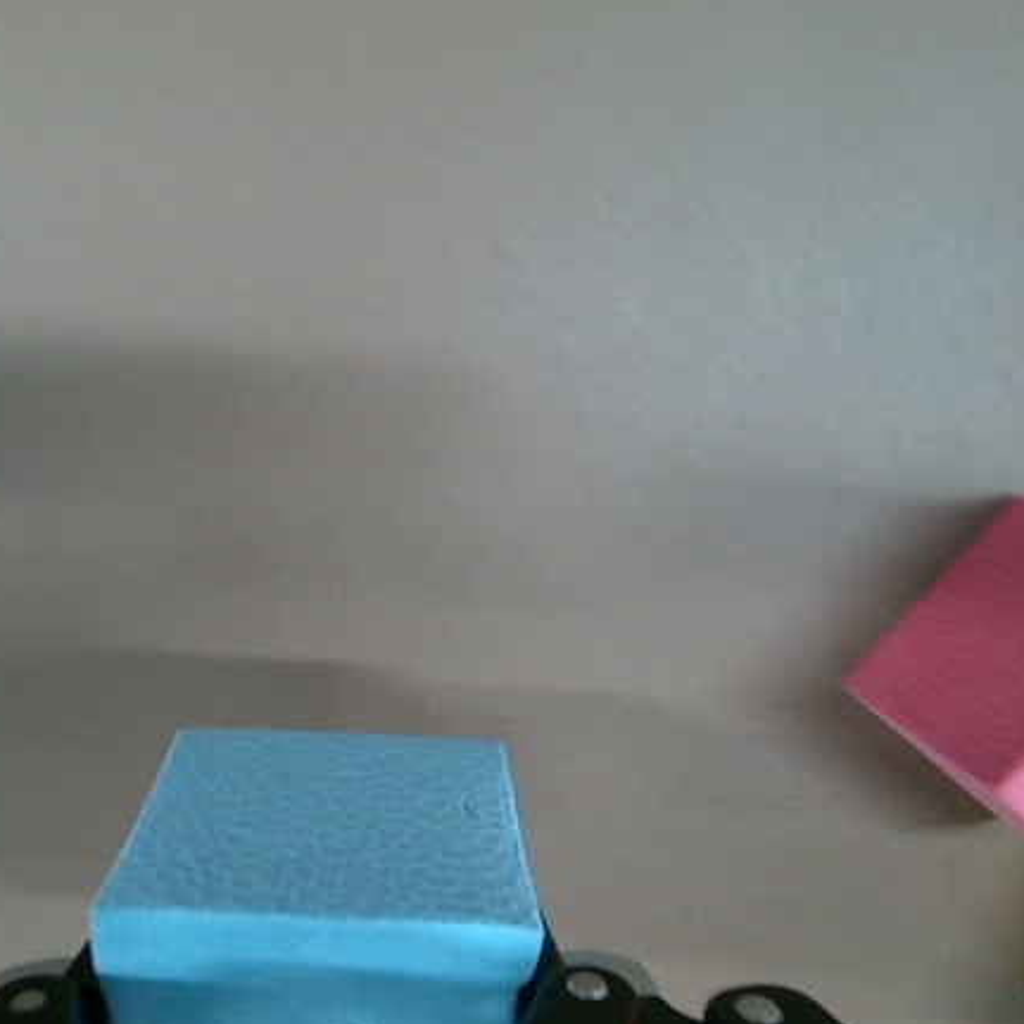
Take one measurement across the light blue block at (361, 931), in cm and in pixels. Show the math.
True span ≈ 6.0 cm
Edges: (91, 931), (542, 931)
Span in the image = 542 - 91 = 451 px
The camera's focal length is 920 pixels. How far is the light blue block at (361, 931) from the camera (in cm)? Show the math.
Distance from the camera = focal length · true span / span in the image = 920 · 6.0 / 451 = 12.2 cm
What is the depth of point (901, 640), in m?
0.212
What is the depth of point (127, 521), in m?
0.215
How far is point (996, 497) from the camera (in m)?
0.213
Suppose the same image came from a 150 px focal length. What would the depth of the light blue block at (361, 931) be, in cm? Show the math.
Distance from the camera = focal length · true span / span in the image = 150 · 6.0 / 451 = 2.0 cm
